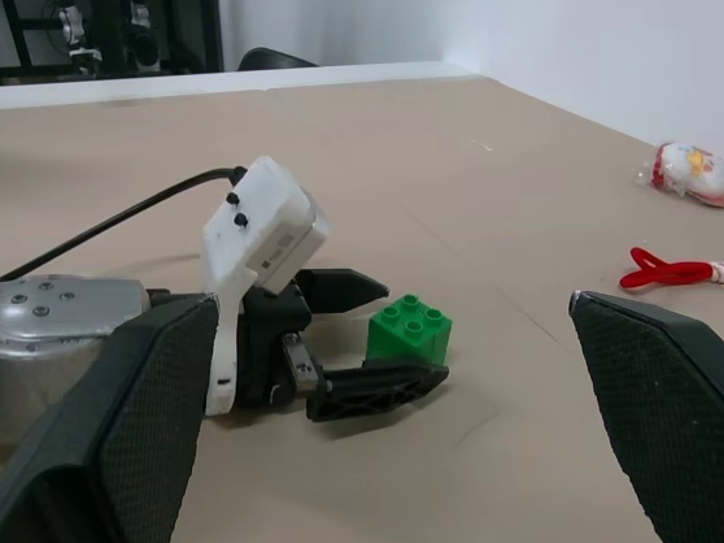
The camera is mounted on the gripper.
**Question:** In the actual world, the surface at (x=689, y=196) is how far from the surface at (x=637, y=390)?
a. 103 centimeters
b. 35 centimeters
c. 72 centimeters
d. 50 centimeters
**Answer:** d

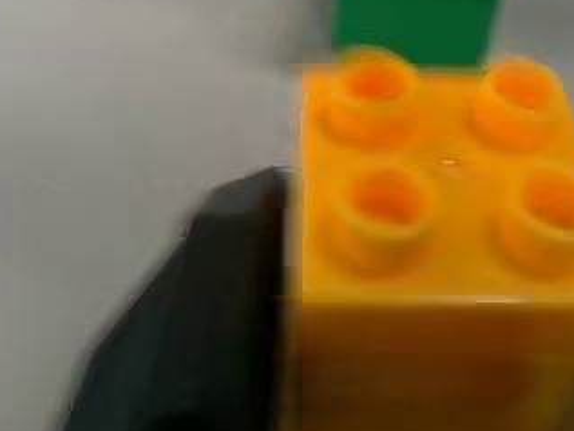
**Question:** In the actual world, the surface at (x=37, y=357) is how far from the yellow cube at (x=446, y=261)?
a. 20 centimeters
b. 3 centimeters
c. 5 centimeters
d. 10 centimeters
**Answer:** c

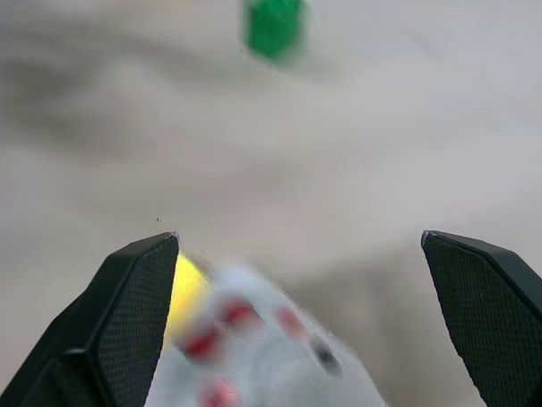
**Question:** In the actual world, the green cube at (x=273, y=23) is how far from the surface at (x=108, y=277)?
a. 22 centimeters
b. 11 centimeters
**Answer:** a

